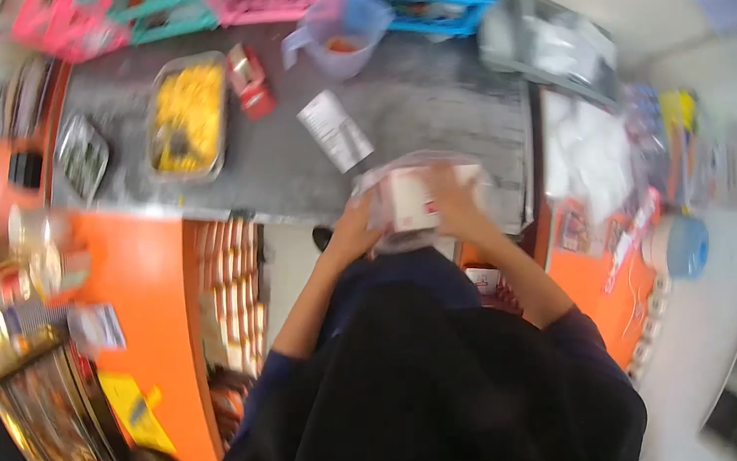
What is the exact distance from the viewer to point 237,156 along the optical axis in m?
0.654

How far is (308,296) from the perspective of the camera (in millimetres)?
436

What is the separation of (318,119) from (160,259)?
550mm

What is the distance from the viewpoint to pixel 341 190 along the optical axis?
68.9 centimetres

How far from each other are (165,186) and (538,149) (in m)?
0.963

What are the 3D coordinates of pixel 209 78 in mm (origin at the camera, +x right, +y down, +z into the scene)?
(-368, -358, 574)

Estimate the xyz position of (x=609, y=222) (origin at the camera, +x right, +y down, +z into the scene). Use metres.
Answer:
(0.726, -0.022, 0.693)

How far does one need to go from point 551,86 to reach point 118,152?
118.5 cm

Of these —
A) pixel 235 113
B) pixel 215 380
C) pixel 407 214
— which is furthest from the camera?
pixel 215 380

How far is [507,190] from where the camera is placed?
700mm

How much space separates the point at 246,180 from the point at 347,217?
318 mm

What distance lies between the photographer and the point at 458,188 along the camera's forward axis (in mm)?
510

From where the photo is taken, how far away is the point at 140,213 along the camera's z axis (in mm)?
646

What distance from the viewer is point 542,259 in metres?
0.740

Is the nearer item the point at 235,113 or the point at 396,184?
the point at 396,184

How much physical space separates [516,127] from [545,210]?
0.234 m

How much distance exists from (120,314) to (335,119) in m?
0.859

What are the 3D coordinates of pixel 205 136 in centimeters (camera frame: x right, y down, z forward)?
(-37.6, -22.0, 60.7)

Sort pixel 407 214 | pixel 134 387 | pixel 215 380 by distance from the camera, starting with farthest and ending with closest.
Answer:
pixel 215 380, pixel 134 387, pixel 407 214

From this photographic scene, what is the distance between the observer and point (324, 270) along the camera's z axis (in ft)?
1.477

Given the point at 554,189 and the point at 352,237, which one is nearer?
the point at 352,237

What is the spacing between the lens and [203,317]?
0.878 m

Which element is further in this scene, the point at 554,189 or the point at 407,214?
the point at 554,189
